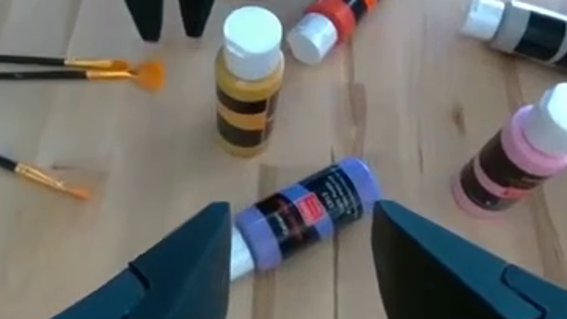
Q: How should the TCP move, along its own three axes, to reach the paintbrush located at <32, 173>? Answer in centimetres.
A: left 14 centimetres, down 7 centimetres and forward 17 centimetres
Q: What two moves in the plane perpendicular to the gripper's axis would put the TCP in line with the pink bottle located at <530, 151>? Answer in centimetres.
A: right 11 centimetres and down 3 centimetres
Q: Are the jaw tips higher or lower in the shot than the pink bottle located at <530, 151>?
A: lower
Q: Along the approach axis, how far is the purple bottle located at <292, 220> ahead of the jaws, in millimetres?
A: 132 millimetres
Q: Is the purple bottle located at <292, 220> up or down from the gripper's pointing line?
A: down
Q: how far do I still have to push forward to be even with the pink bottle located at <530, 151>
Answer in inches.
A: 5 inches
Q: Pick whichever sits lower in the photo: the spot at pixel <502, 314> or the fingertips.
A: the spot at pixel <502, 314>
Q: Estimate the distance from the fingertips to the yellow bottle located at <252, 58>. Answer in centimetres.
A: 13 centimetres
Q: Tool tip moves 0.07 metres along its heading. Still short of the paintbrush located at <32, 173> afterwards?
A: yes
